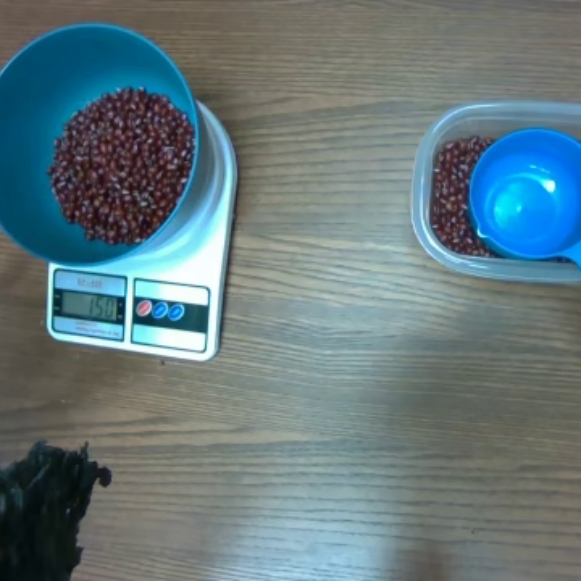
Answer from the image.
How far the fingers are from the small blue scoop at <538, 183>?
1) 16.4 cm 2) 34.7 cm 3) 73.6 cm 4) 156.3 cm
2) 34.7 cm
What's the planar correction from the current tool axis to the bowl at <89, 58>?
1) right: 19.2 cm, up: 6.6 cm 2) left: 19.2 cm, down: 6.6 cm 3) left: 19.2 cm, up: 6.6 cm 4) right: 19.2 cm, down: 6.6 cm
3) left: 19.2 cm, up: 6.6 cm
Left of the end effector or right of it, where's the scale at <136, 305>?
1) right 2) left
2) left
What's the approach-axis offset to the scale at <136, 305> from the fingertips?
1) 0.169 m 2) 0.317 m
2) 0.317 m
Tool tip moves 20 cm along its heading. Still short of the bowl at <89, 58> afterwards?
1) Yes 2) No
1) Yes
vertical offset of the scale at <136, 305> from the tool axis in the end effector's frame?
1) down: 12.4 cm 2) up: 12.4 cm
1) down: 12.4 cm
